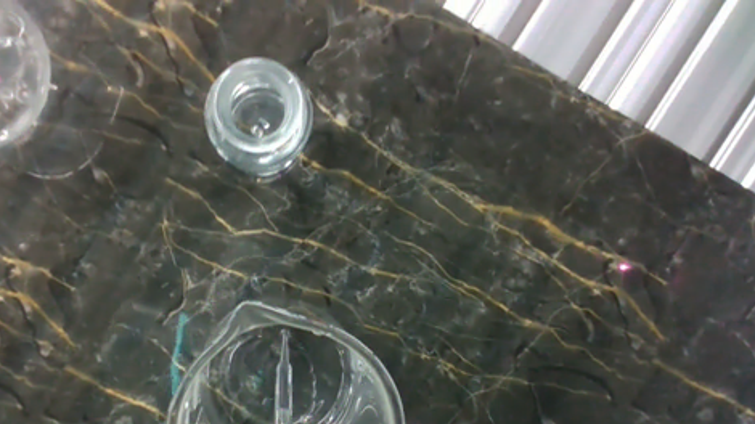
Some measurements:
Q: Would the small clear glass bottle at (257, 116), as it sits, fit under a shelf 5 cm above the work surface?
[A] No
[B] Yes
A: [A]
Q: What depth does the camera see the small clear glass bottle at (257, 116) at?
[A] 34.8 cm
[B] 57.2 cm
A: [A]
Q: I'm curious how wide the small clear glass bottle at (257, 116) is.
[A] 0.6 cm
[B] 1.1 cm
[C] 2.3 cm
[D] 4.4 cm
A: [D]
